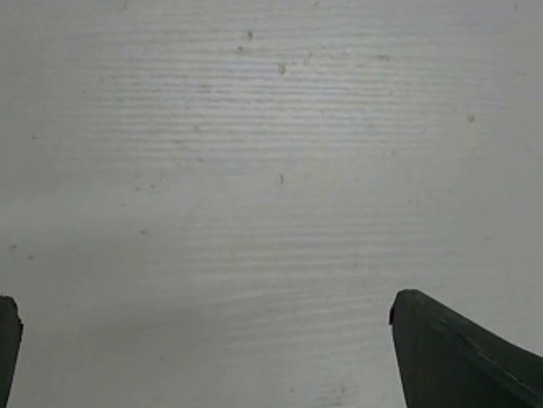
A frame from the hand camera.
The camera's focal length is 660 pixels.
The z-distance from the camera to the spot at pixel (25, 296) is 0.246 meters.
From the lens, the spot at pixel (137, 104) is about 0.253 meters away.
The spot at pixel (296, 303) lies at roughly 0.270 meters from the camera.
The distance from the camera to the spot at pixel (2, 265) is 0.244 meters.
